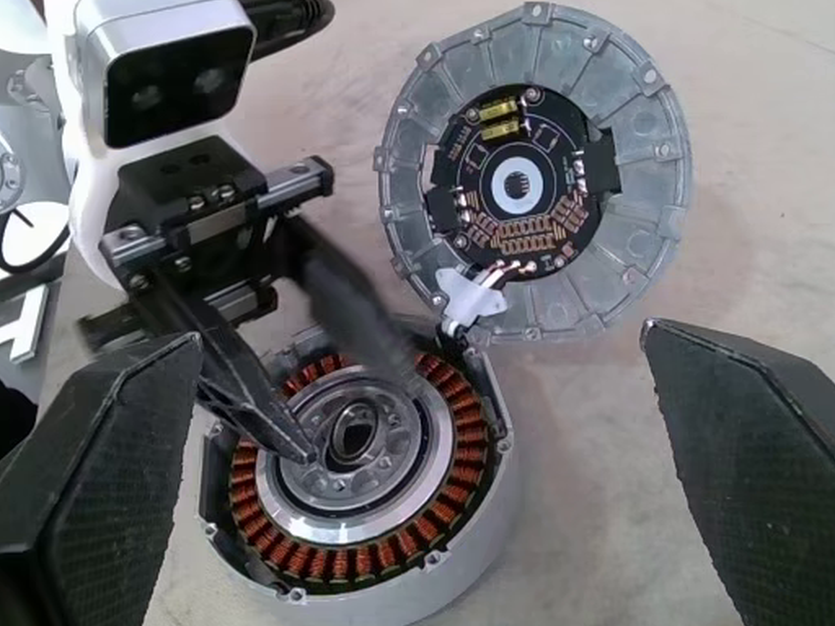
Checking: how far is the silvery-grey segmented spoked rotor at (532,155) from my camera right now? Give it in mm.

Maybe 172 mm.

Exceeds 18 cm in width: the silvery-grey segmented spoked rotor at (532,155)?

Nope.

